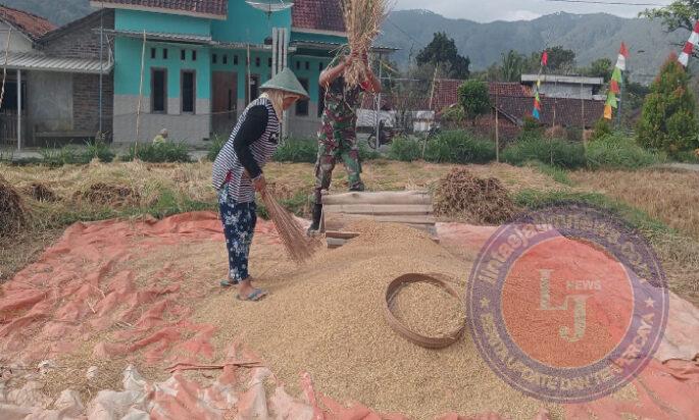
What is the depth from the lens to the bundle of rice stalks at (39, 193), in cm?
631.6
